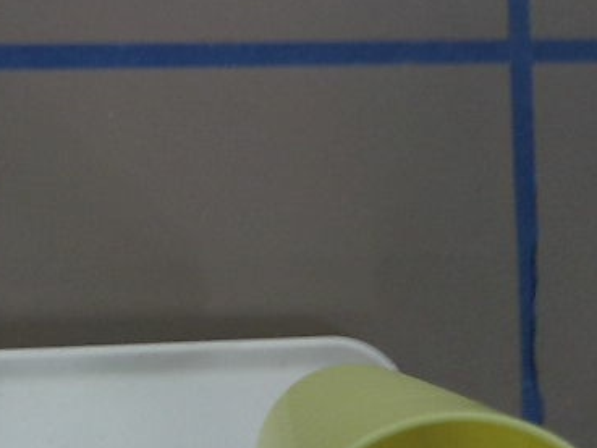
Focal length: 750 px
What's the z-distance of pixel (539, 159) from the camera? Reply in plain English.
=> That's 34.8 cm.
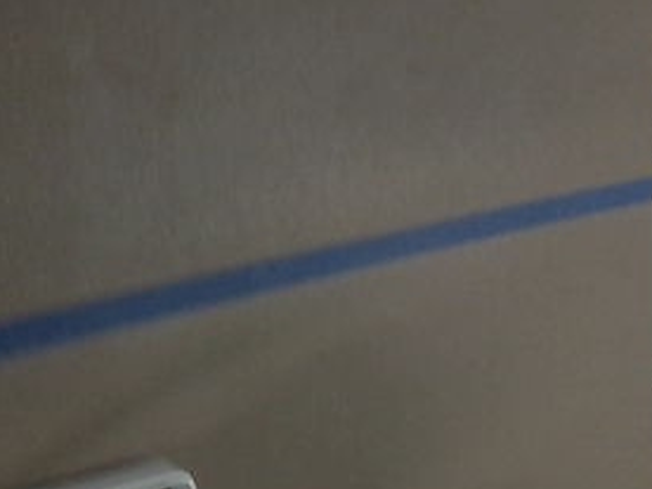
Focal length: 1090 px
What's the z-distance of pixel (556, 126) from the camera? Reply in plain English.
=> That's 40.1 cm.
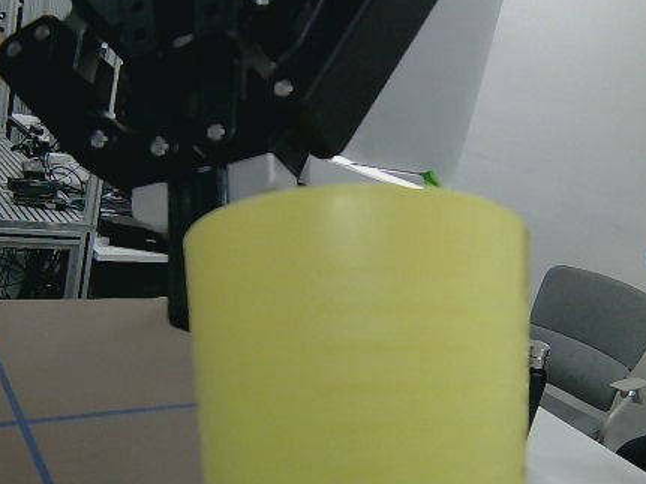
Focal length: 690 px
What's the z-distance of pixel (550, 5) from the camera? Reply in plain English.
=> That's 301.0 cm.
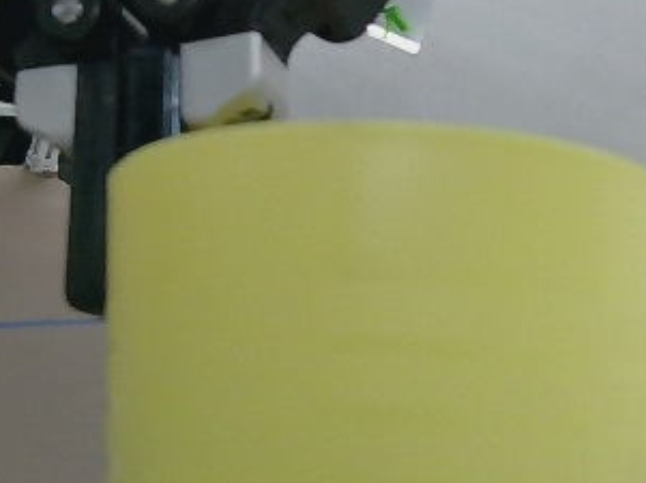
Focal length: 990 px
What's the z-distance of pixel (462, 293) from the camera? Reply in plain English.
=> That's 10.7 cm.
